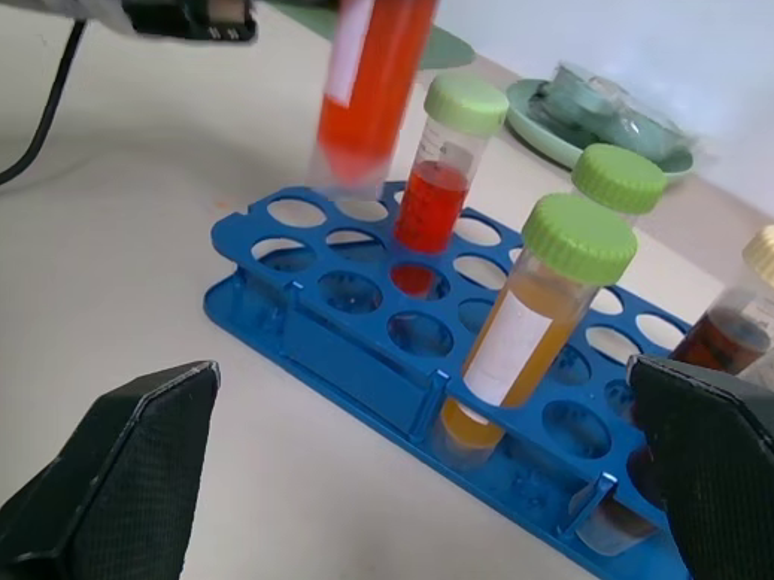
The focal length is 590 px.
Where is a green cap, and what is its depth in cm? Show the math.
Position in the image: (579, 239)
Edge pixels: (531, 215), (629, 264)
Apparent size = sqrt((629 - 531)**2 + (264 - 215)**2) = 110 px
Actual size ~ 3.2 cm
Distance = focal length * actual size / apparent size = 590 * 3.2 / 110 = 17.2 cm
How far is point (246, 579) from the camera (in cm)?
19.6
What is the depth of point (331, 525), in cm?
21.8
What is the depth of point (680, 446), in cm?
8.4
